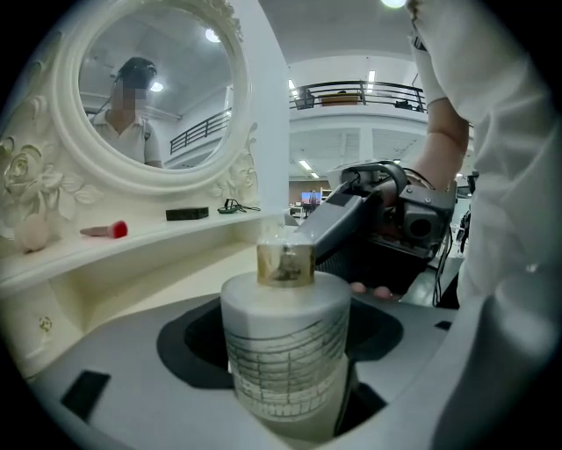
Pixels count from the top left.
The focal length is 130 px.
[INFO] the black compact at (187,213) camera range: 19.8 cm
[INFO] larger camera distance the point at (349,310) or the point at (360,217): The point at (360,217)
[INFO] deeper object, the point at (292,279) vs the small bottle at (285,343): The point at (292,279)
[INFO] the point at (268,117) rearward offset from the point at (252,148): 8.5 cm
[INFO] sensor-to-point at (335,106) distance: 195.8 cm
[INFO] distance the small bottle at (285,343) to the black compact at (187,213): 23.1 cm
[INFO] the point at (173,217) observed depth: 19.1 cm
